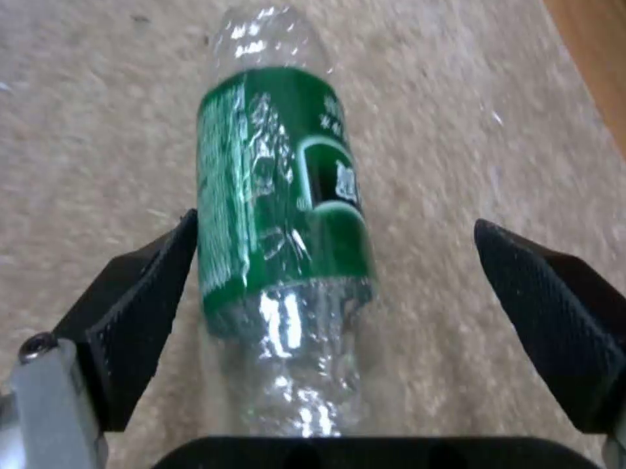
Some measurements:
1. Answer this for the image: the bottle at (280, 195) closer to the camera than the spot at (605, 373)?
no
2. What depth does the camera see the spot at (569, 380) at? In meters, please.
~0.080 meters
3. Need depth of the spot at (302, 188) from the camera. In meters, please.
~0.102 meters
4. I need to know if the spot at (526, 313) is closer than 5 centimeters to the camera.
no
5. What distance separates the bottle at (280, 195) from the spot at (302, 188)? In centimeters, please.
~0.7 centimeters
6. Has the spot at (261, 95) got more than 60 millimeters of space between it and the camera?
yes
